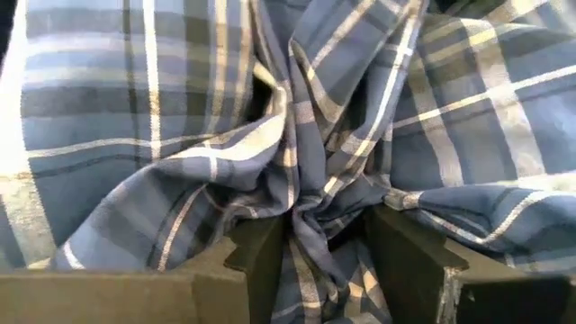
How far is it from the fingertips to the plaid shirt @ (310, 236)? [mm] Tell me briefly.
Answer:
approx 22 mm
